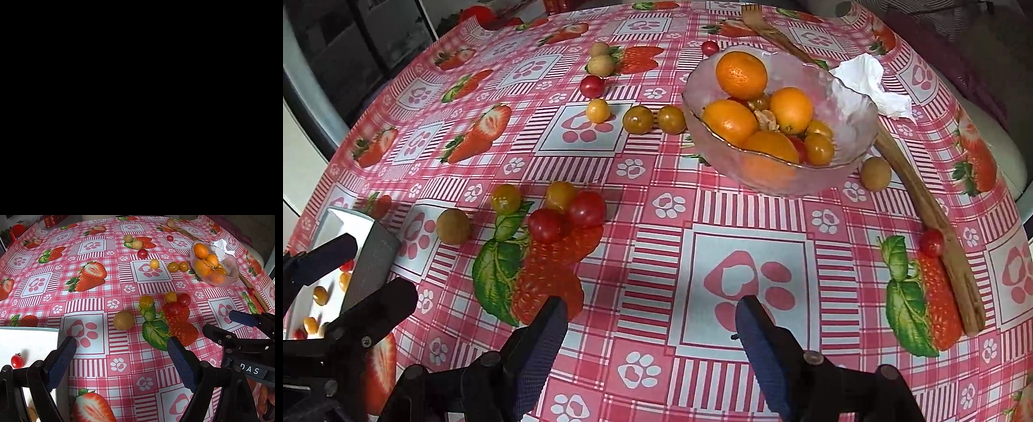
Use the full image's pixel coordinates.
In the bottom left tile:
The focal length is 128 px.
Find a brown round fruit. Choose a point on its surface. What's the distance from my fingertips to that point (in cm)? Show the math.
Where the fingertips would meet: pixel (121, 335), depth ≈ 13.1 cm
Brown round fruit: pixel (123, 320), depth ≈ 15.9 cm
Ahead = object depth - fingertip depth = 15.9 - 13.1 = 2.8 cm
Right of the fingertips ≈ 0.3 cm
Down from the fingertips ≈ -1.2 cm
Total distance = √(ahead² + right² + down²) = √(2.8² + 0.3² + (-1.2)²) = 3.1 cm
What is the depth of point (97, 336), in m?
0.169
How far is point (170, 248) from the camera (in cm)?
29.8
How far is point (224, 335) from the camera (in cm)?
10.6
